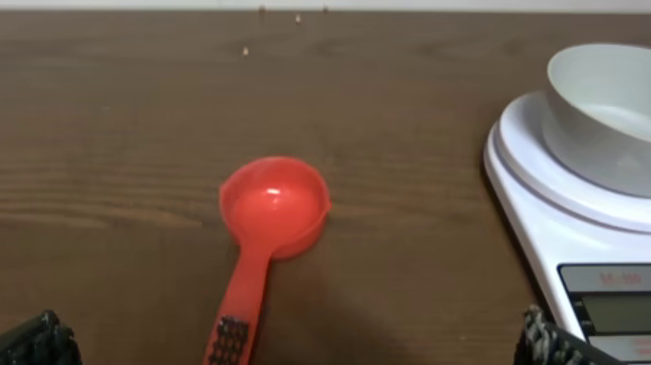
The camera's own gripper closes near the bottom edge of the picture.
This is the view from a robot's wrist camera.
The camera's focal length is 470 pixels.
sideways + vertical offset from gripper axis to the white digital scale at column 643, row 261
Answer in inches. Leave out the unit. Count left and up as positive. (-7.6, -3.2)
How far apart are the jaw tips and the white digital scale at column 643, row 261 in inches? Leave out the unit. 9.9
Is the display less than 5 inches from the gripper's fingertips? no
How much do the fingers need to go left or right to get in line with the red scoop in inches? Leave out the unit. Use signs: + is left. 0.6
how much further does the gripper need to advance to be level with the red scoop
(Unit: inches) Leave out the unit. 8.0
